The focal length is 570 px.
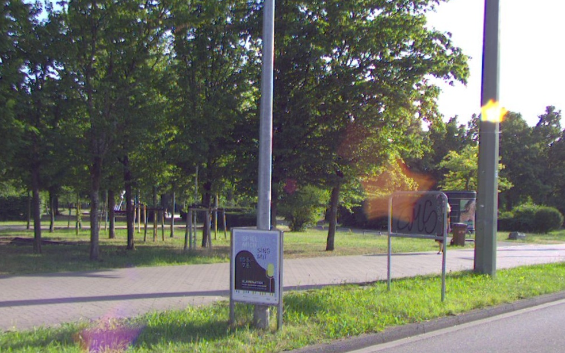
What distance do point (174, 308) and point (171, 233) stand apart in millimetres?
18553

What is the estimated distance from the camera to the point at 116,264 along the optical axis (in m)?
11.6

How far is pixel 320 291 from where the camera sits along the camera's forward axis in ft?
31.1

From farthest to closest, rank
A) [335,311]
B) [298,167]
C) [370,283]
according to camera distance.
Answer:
[298,167], [370,283], [335,311]

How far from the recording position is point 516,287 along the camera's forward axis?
38.2ft

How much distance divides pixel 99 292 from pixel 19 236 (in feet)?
56.3

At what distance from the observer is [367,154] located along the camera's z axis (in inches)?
823

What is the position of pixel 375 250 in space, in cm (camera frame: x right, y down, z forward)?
(295, 230, 1877)

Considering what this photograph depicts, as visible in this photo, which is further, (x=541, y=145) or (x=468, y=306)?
(x=541, y=145)

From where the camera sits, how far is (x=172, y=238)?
23.1 metres

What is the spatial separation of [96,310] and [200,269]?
4571 mm

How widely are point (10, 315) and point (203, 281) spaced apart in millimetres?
3914

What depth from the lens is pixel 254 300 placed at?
6.90 m

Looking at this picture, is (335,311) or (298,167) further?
(298,167)

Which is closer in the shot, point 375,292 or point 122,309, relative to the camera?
point 122,309

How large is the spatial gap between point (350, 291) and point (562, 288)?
5453 mm

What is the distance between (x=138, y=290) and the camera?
28.0 ft

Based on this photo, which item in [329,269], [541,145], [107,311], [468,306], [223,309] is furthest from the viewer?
[541,145]

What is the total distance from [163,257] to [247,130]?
489 centimetres

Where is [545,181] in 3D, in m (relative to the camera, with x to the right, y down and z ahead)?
(27.01, 0.64, 63.80)

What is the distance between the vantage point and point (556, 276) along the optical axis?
44.1ft

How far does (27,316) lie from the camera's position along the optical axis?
6331mm

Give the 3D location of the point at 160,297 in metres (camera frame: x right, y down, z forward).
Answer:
(-1.78, 1.69, 8.05)
